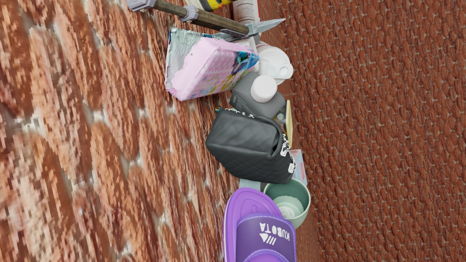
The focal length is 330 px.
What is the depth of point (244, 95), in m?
0.545
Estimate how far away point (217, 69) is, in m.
0.458
